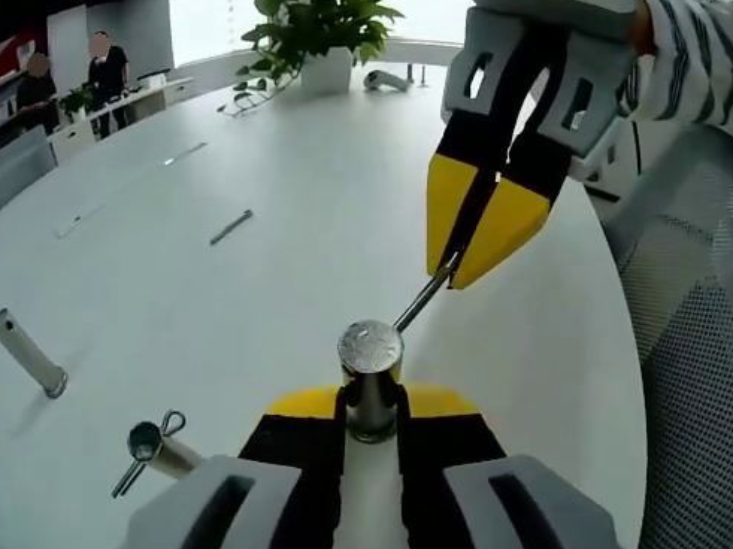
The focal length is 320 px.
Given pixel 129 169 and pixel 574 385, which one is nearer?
pixel 574 385

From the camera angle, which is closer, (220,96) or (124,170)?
(124,170)

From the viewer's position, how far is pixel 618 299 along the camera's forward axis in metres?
0.184

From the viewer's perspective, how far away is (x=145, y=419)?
12.6cm

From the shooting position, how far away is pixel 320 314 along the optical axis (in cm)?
18.7

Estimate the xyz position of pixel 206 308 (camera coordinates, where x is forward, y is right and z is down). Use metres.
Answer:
(0.188, -0.104, 0.023)

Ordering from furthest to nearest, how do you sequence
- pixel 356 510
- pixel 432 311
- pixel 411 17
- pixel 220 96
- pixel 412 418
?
pixel 411 17 > pixel 220 96 > pixel 432 311 > pixel 356 510 > pixel 412 418

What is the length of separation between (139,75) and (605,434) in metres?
5.265

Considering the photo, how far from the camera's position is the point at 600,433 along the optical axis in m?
0.116

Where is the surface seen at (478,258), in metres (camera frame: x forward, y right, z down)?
(0.110, 0.040, -0.005)

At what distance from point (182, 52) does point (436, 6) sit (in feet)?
9.877

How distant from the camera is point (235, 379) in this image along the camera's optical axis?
151 mm

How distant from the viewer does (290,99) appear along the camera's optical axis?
687 millimetres

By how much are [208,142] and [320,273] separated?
1.330 ft

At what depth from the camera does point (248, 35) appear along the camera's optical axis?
579mm

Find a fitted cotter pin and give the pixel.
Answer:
[169, 425]

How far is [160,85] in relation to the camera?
89.29 inches

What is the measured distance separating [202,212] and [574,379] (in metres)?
0.331
